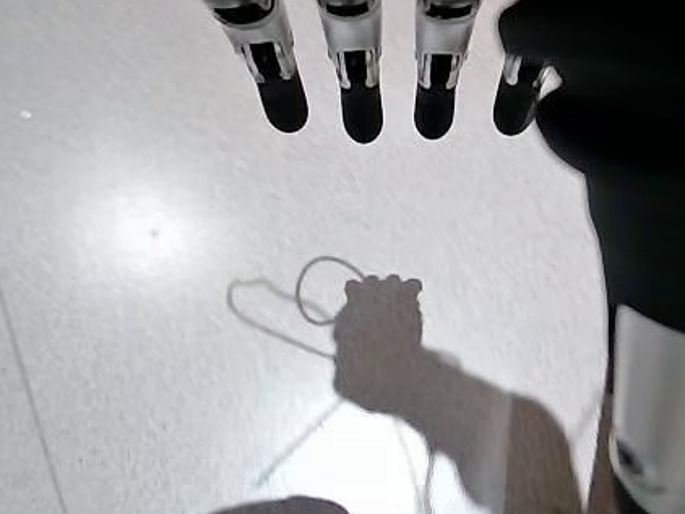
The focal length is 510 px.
Give me the depth of point (275,42). Give it in mm. Answer in a sentence.
Point (275,42) appears at a camera distance of 135 mm.

Report the point-to-point distance between point (185,471) and point (651,480). Give it in mm. Answer in a sentence.
Going straight from point (185,471) to point (651,480) covers 485 mm.

For this image, determine the depth of point (49,355). Give it in mm. Answer in a sentence.
The range from the camera to point (49,355) is 531 mm.

distance camera point (88,146)
Give it in mm. Answer in a sentence.
Looking through the camera, point (88,146) is about 603 mm away.

distance camera point (185,471)
Give it in mm. Answer in a sentence.
Point (185,471) sits 498 mm from the camera.

what is distance between point (116,456) and point (49,355)
Give it in mm. Answer in a sentence.
The vector from point (116,456) to point (49,355) has a length of 124 mm.

